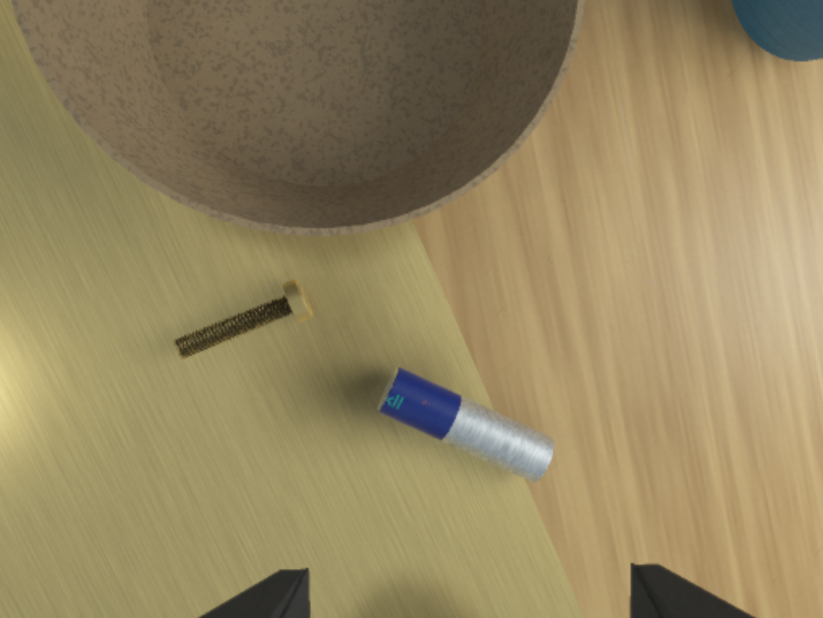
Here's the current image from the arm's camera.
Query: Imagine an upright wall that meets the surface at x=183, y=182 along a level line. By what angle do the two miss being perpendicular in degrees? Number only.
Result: 75
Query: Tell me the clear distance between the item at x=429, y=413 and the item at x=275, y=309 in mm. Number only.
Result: 36
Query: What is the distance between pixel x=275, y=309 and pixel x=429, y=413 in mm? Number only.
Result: 65
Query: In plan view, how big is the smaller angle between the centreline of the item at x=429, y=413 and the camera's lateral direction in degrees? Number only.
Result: 26
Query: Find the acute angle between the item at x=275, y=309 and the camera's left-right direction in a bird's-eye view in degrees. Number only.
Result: 23
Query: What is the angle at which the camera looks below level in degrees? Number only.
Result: 85
